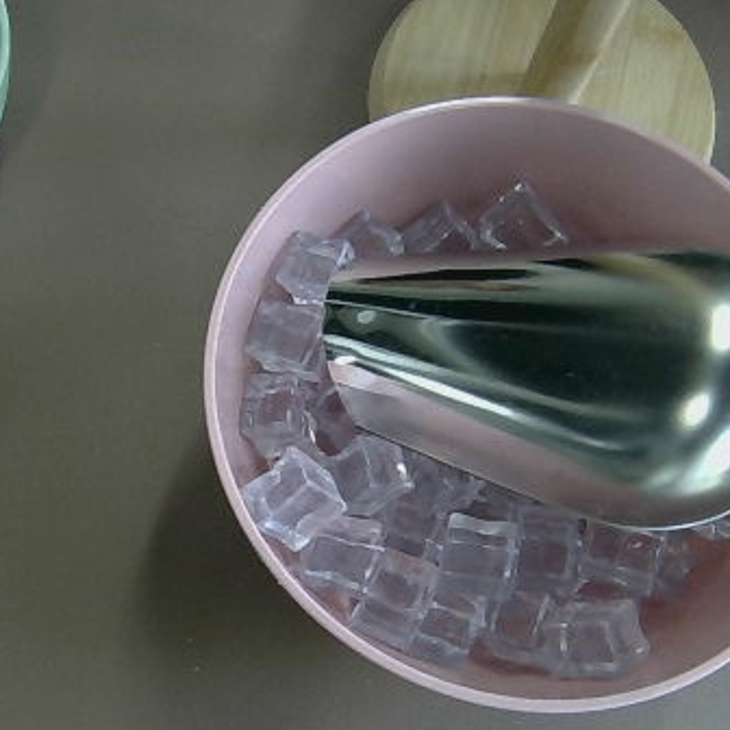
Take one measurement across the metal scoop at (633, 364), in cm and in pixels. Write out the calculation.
True size ≈ 8.2 cm
Edge pixels: (633, 253), (633, 524)
Apparent size = 524 − 253 = 271 px
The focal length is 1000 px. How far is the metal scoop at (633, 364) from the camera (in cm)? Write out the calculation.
Distance = focal length × true size / apparent size = 1000 × 8.2 / 271 = 30.3 cm
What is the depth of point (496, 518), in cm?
33.5
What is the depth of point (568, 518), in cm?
33.3
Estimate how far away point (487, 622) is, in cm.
33.1
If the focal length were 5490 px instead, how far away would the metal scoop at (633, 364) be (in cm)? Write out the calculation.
Distance = focal length × true size / apparent size = 5490 × 8.2 / 271 = 166.1 cm
